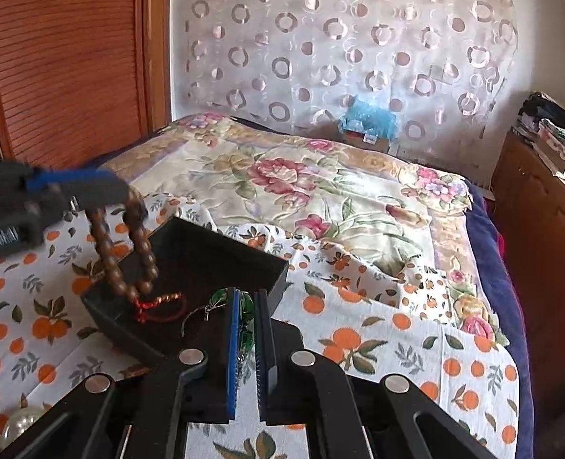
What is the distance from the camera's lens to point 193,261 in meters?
0.291

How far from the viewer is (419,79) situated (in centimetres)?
159.7

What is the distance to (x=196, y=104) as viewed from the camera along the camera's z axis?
83.01 inches

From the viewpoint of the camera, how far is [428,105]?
1656 millimetres

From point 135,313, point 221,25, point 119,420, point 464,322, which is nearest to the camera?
point 119,420

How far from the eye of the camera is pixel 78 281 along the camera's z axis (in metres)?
0.270

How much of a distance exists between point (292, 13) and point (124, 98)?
1223mm

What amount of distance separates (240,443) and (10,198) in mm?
214

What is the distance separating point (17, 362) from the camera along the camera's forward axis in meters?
0.180

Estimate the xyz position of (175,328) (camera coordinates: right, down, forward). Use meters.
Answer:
(-0.094, 0.090, 0.248)

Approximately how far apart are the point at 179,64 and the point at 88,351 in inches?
89.28

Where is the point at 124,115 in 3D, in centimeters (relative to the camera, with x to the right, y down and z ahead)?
(-66.4, -49.1, 108.9)

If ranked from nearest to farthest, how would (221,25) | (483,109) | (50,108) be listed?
(50,108), (483,109), (221,25)

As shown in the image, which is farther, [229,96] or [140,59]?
[229,96]

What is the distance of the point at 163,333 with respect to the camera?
242 millimetres

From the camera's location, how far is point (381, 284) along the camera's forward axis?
622 millimetres

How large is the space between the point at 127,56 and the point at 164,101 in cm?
111.9

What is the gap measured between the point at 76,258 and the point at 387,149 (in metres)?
1.773

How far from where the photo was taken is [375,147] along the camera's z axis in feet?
5.594

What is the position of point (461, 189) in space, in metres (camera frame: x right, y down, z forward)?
(0.790, -0.167, 1.141)

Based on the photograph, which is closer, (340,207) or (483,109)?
(340,207)

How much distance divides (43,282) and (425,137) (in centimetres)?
205.1
